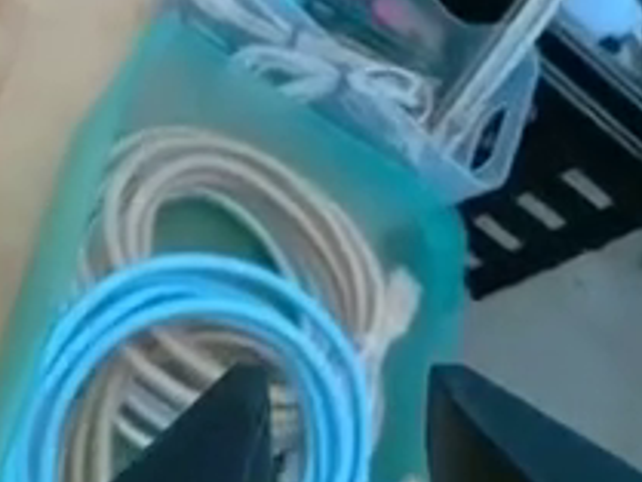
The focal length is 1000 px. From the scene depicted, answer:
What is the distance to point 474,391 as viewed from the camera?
0.099 m

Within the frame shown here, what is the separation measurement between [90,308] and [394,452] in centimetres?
15.3

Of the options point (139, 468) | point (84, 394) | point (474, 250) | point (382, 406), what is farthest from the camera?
point (474, 250)

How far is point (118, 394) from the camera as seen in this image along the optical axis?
0.365m

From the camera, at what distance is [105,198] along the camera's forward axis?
0.394 m

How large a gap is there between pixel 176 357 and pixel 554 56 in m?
0.453

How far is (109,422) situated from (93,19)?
0.211m

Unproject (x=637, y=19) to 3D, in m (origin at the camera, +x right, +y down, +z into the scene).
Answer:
(0.760, -0.536, 2.453)

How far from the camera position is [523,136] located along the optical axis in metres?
0.744

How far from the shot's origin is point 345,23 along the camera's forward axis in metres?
0.567

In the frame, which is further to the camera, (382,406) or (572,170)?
(572,170)

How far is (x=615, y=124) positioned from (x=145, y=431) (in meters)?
0.487

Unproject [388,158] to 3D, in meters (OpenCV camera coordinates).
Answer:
(0.031, -0.040, 0.483)

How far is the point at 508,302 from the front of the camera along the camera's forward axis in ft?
6.865

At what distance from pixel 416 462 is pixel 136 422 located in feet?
0.396

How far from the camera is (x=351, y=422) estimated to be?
385mm

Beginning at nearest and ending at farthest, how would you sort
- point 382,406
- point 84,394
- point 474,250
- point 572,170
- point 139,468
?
point 139,468 < point 84,394 < point 382,406 < point 572,170 < point 474,250

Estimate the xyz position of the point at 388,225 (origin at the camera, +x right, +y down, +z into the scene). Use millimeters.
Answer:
(32, -8, 491)

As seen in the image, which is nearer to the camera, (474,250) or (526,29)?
(526,29)

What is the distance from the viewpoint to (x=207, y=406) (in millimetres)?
94

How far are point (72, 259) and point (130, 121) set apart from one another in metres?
0.077

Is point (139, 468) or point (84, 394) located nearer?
point (139, 468)

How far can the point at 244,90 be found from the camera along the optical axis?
0.449 metres
